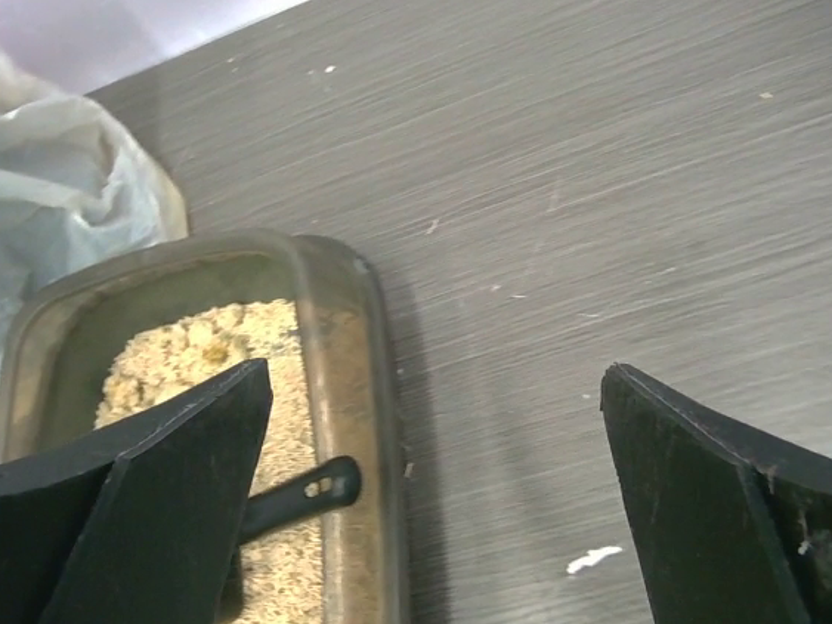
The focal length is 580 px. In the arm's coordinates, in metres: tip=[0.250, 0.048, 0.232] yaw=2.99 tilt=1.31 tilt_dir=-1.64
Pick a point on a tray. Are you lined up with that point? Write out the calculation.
Tray: pixel (74, 327)
Spot straight below the gripper: (547, 485)
Gap right in the image: about -0.327 m
Gap up in the image: about 0.114 m
Image right, in the arm's axes = (cos(yaw), sin(yaw)) = (cos(2.99), sin(2.99)) = (-0.989, 0.151)
Image up, in the arm's axes = (-sin(yaw), cos(yaw)) = (-0.151, -0.989)
Move = gap right * image right + gap up * image up = -0.327 * (-0.989, 0.151) + 0.114 * (-0.151, -0.989) = (0.306, -0.162) m
Target = tip + move = (0.250, 0.048) + (0.306, -0.162) = (0.556, -0.114) m
Length of the move = sqrt(0.306^2 + (-0.162)^2) = 0.346 m
Lined up (within 0.02 m)? 0.346 >= 0.02, so no
